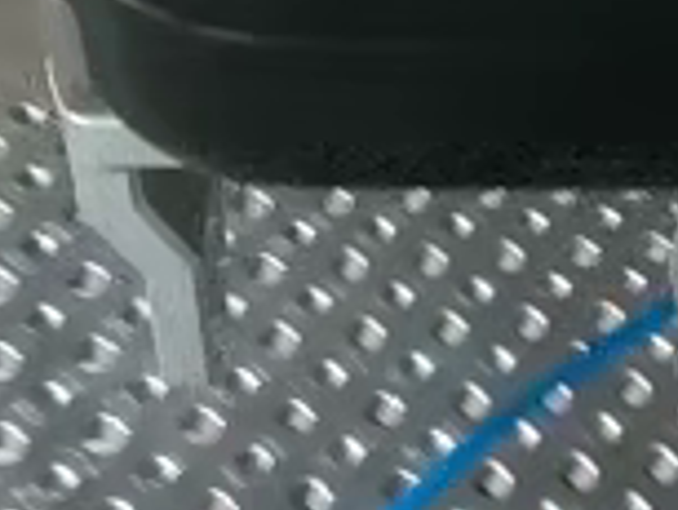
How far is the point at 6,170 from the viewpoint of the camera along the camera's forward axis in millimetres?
314

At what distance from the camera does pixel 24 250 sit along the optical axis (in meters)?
0.302

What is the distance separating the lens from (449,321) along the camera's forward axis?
31.1 cm

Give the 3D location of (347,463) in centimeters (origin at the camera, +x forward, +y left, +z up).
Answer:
(28.2, -0.2, -4.4)

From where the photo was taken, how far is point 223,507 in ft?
0.894

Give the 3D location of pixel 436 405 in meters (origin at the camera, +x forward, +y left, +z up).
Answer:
(0.294, -0.021, -0.033)

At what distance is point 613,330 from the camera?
0.315m

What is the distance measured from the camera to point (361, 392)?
293 millimetres

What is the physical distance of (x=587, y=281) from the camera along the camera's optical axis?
32.4 centimetres

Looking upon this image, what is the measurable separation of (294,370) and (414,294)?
0.037 m

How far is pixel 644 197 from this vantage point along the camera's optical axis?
1.128ft

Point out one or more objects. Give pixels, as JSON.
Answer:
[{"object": "blue cable", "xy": [476, 445]}]
